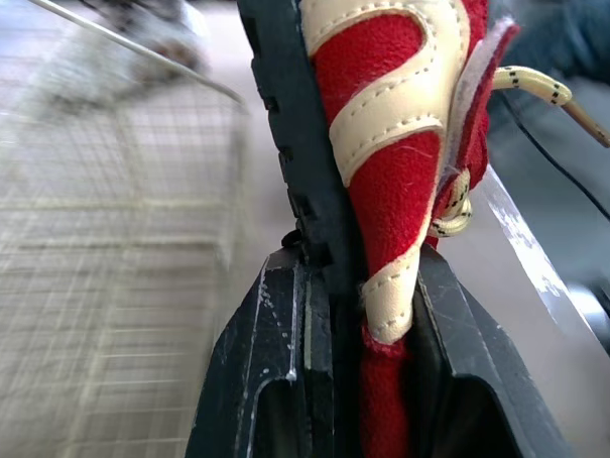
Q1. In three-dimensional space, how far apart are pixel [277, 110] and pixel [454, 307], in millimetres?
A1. It's about 46 mm.

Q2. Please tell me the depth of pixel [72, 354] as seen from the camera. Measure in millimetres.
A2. It's 220 mm away.

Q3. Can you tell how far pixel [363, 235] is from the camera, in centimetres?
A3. 6.4 cm, roughly.

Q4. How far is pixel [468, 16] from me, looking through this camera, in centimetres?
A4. Around 6.6 cm.

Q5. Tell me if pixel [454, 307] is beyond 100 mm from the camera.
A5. no

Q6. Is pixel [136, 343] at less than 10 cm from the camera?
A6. no

